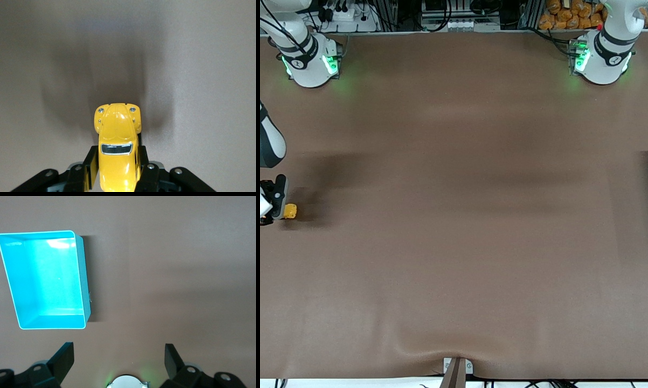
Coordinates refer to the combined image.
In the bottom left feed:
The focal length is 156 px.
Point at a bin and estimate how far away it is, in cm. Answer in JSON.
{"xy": [46, 279], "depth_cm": 59.9}
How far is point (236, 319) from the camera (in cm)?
61.1
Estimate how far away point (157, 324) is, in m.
0.630
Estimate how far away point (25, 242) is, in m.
0.565
